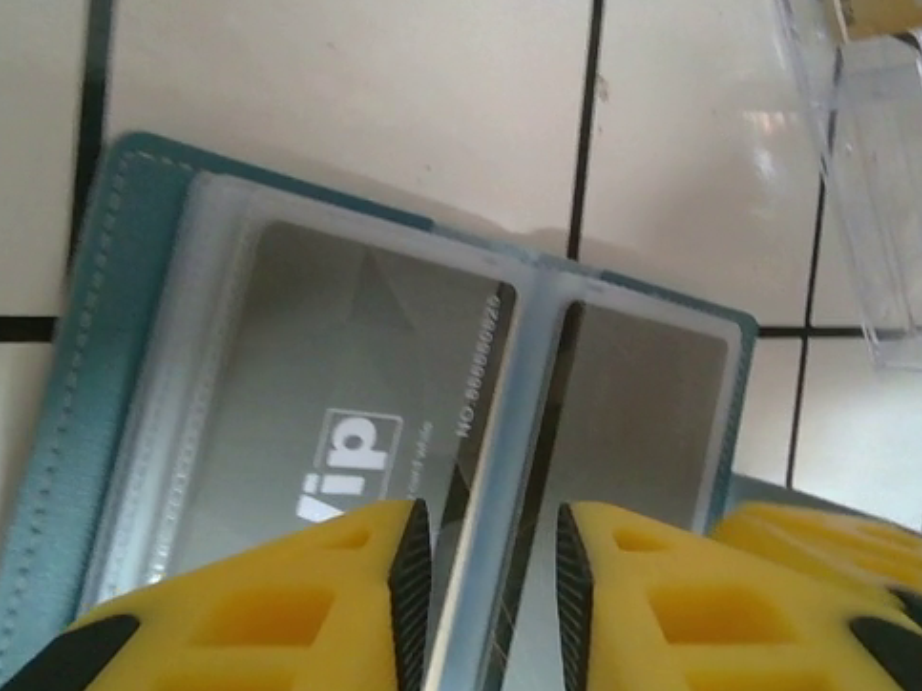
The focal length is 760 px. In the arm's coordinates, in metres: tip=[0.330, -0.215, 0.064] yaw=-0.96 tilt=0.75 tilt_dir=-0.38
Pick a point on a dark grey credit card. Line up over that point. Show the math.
Dark grey credit card: at (361, 361)
Where the gripper would land: (336, 445)
Offset right in the image: about 0.005 m
Offset up in the image: about 0.014 m
Image right, in the arm's axes = (cos(yaw), sin(yaw)) = (cos(-0.96), sin(-0.96)) = (0.574, -0.819)
Image up, in the arm's axes = (-sin(yaw), cos(yaw)) = (0.819, 0.574)
Move = offset right * image right + offset up * image up = 0.005 * (0.574, -0.819) + 0.014 * (0.819, 0.574) = (0.014, 0.004) m
Goal = tip + move = (0.330, -0.215) + (0.014, 0.004) = (0.344, -0.211) m
Length of the move = sqrt(0.014^2 + 0.004^2) = 0.015 m
Lined up to begin with (within 0.02 m)? 0.015 < 0.02, so yes
